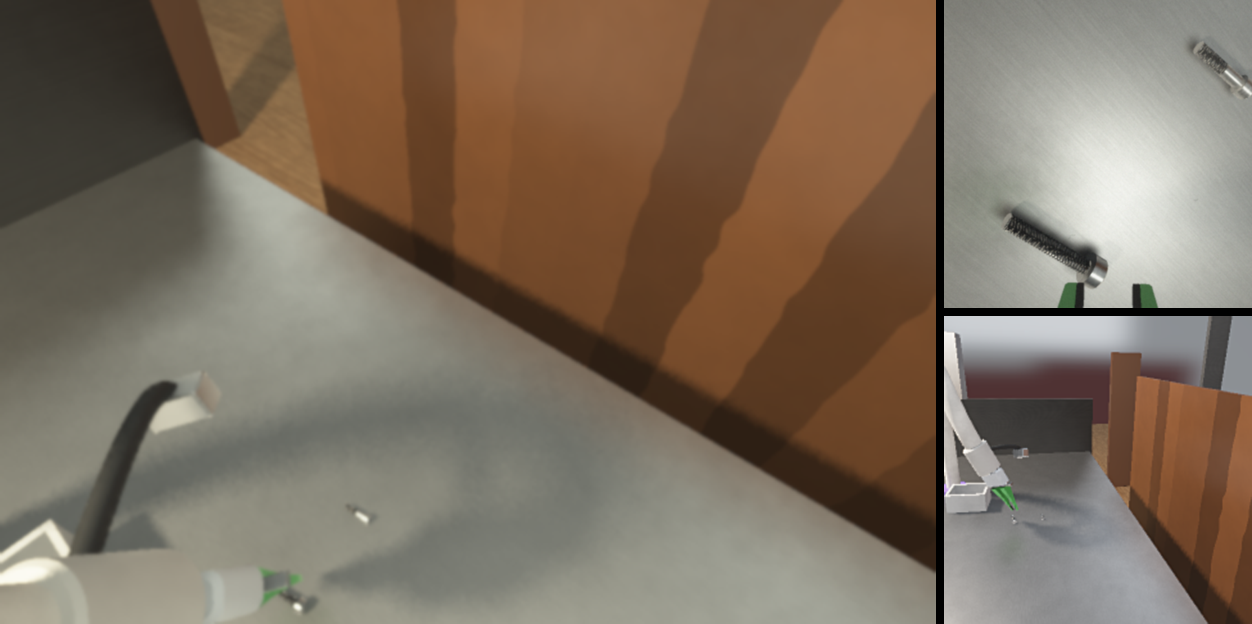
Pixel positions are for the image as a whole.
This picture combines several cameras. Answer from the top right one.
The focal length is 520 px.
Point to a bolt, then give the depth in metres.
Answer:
[1085,265], 0.177 metres

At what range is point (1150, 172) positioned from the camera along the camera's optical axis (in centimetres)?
18.4

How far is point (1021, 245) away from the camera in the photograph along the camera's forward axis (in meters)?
0.18

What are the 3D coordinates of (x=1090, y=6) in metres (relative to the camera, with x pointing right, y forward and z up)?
(-0.002, 0.164, 0.047)

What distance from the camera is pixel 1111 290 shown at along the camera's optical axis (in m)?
0.19

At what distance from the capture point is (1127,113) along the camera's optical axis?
6.95 inches

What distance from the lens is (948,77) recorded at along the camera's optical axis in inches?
6.22

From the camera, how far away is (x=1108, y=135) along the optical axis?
17.7 cm

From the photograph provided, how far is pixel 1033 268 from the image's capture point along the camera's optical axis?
182 millimetres

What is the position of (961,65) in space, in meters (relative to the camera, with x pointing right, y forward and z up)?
(-0.042, 0.158, 0.027)

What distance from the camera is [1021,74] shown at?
163 millimetres
